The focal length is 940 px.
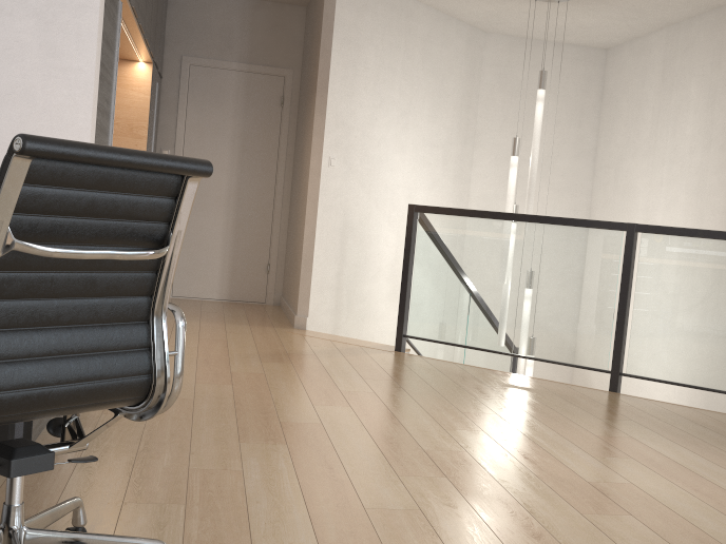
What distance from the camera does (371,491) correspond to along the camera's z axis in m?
3.08

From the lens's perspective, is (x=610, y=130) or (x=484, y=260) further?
(x=610, y=130)

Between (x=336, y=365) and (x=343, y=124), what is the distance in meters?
2.29

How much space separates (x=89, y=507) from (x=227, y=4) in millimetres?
6382

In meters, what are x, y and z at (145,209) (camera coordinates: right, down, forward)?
(-0.45, -0.13, 1.97)

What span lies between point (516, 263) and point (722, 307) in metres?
1.29

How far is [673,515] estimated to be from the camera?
3.09 metres

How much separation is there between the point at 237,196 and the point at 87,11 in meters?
4.69

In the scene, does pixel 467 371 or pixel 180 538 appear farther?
pixel 467 371

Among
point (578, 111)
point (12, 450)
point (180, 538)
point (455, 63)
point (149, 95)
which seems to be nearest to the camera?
point (12, 450)

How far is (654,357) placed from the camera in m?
5.32

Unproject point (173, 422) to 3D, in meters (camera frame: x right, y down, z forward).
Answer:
(-0.76, 0.61, 3.82)

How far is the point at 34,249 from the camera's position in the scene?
5.74 feet

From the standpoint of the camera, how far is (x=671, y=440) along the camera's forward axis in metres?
4.26

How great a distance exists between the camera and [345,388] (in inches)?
191

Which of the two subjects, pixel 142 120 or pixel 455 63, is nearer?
pixel 142 120

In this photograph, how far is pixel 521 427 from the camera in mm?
4262

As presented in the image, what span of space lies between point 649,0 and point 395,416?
4284 millimetres

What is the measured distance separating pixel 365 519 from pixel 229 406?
1.53 m

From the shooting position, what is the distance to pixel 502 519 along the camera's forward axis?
2900 mm

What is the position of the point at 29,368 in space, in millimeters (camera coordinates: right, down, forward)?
(-649, 188, 1858)

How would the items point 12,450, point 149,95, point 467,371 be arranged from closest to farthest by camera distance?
point 12,450
point 467,371
point 149,95

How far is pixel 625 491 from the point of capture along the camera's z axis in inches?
131
